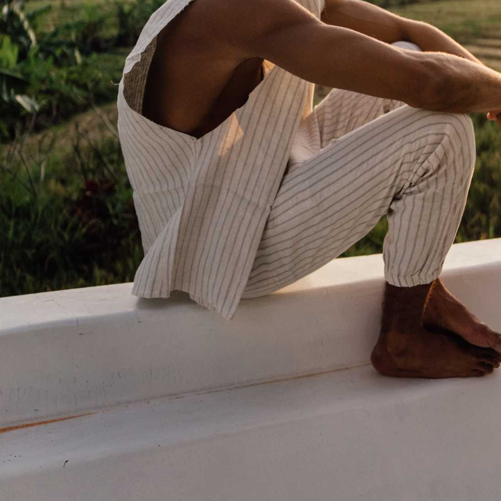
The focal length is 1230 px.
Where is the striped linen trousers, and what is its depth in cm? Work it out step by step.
Pixel: (368, 188)
Edges: (243, 292), (471, 123)
Span in pixels = sqrt((471 - 243)^2 + (292 - 123)^2) = 284 px
Real span ≈ 49.6 cm
Distance = focal length * real span / span in pixels = 1230 * 49.6 / 284 = 214.8 cm
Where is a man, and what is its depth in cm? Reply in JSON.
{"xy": [290, 154], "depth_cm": 228.1}
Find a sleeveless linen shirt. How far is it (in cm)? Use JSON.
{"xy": [212, 165], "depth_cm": 217.2}
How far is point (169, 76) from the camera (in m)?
2.159
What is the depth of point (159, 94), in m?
2.186
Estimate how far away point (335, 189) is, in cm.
214.5
